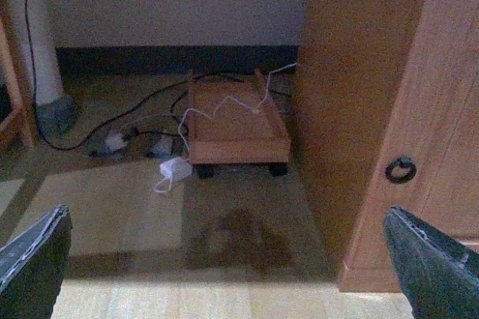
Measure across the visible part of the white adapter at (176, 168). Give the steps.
Actual size ≈ 7.2 cm
Opposite edges: (163, 175), (188, 163)
Size in the image = √((188 - 163)² + (175 - 163)²) = 28 px
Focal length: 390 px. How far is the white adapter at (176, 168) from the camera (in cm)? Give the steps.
Depth = focal length × actual size / size in the image = 390 × 7.2 / 28 = 100.3 cm
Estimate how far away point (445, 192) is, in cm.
55.3
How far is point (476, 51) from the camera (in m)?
0.447
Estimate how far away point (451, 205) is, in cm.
56.3
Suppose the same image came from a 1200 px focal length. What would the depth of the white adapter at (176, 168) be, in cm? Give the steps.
Depth = focal length × actual size / size in the image = 1200 × 7.2 / 28 = 308.6 cm
